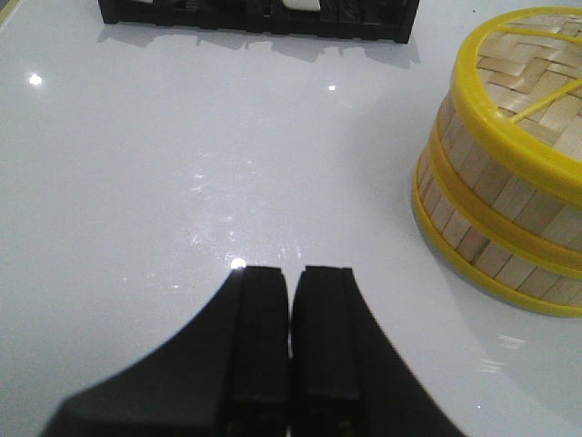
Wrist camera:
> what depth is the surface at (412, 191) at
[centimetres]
43 cm
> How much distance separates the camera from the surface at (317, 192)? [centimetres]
43 cm
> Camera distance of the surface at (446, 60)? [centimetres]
58 cm
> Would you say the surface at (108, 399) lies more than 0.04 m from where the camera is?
yes
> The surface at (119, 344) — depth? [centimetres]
32 cm
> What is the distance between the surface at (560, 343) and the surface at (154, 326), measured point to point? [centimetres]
31 cm
